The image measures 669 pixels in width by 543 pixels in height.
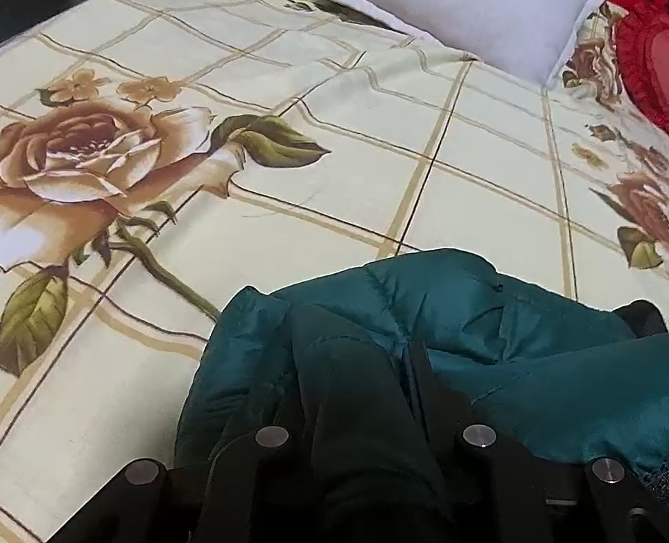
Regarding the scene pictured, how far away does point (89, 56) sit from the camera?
0.975ft

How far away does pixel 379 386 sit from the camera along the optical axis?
0.096 m

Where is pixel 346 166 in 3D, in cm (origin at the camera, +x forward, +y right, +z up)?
(25.4, 0.7, 6.4)

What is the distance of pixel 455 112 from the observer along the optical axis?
0.349m

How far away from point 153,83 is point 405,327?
0.271 meters

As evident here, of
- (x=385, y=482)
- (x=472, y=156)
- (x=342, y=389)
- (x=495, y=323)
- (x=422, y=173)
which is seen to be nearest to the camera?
(x=385, y=482)

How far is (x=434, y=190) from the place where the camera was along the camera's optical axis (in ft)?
0.845

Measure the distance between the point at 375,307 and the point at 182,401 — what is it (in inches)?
3.02

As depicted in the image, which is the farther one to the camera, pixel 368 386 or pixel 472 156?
pixel 472 156

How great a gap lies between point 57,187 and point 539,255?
11.15 inches

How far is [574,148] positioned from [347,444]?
0.404m

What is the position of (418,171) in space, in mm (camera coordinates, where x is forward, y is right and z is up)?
(269, 54, 65)

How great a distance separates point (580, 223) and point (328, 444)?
0.272 meters

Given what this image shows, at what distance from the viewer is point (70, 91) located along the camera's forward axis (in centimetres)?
26.4

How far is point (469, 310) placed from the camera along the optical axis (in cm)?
15.3

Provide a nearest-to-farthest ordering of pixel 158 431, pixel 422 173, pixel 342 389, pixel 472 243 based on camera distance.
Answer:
pixel 342 389, pixel 158 431, pixel 472 243, pixel 422 173

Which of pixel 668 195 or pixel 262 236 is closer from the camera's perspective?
pixel 262 236

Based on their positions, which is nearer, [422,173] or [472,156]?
[422,173]

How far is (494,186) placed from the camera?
27.8 cm

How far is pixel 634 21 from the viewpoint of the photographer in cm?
65.1

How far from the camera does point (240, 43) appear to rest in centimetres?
36.2

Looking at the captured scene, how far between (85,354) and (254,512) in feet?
0.370

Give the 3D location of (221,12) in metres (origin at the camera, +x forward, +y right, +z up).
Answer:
(0.408, -0.135, 0.293)
